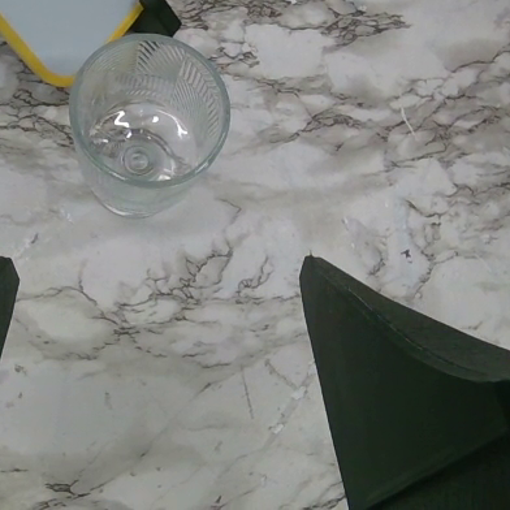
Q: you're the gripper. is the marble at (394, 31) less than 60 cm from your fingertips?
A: Yes.
